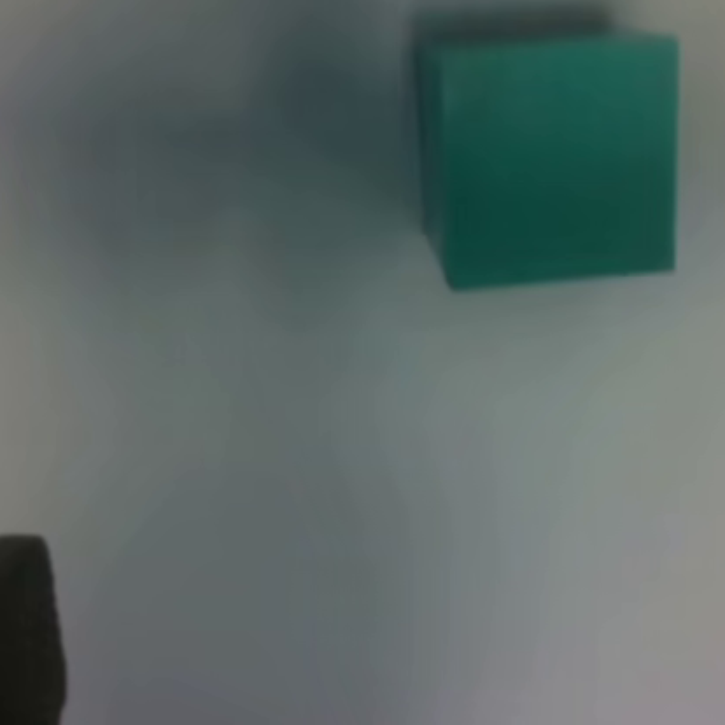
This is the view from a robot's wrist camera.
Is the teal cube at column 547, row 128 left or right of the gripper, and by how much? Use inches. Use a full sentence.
The side offset from the fingertips to the teal cube at column 547, row 128 works out to 0.7in to the right.
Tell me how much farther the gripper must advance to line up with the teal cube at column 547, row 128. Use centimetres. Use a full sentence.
The teal cube at column 547, row 128 lies ahead of the gripper tips, along the gripper axis, by 6.1cm.
